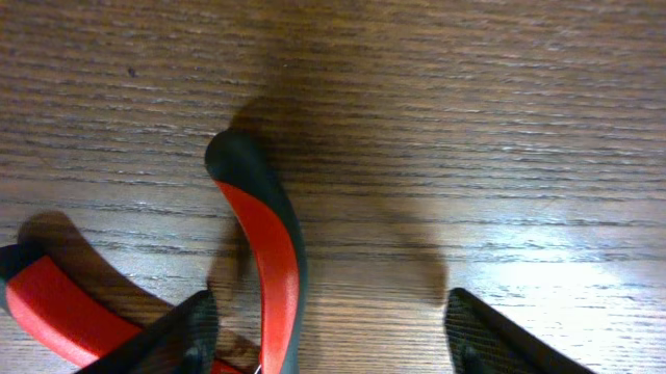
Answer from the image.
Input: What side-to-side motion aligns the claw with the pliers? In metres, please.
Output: 0.069 to the left
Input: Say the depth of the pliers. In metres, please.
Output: 0.087
